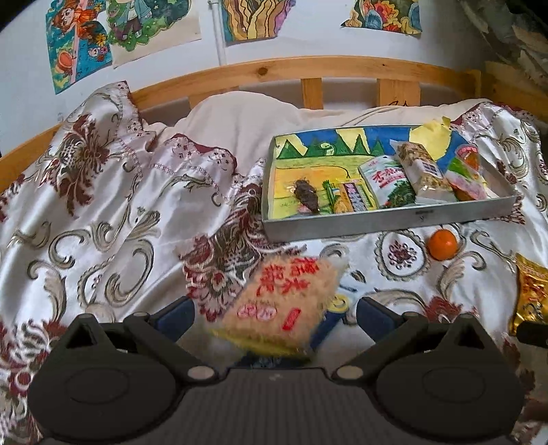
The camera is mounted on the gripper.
How far is the spot at <401, 174> away from the spot at <110, 177>?
Options: 204.5 cm | 94.8 cm | 43.9 cm | 441.3 cm
Answer: 43.9 cm
Give me the range from the camera to the spot at <219, 223>.
Options: 6.9 cm | 11.5 cm | 19.4 cm | 32.5 cm
Answer: 32.5 cm
Work out how far the spot at <279, 268> is from the camera's viewpoint.
Options: 23.0 cm | 44.0 cm
Answer: 23.0 cm
Camera-to-spot at <223, 65> range?
Options: 90.8 cm | 46.9 cm
Answer: 46.9 cm
Order the spot at <110, 177> and the spot at <264, 100> by distance to the camera: which is closest?
Options: the spot at <264, 100> | the spot at <110, 177>
Answer: the spot at <110, 177>
Of the spot at <401, 174> and the spot at <295, 331>, which one is farther from the camera?
Options: the spot at <295, 331> | the spot at <401, 174>
Answer: the spot at <401, 174>
Q: distance between the spot at <279, 268> and the spot at <295, 331>?
Options: 7.5 cm | 1.3 cm | 2.4 cm | 4.2 cm
Answer: 7.5 cm
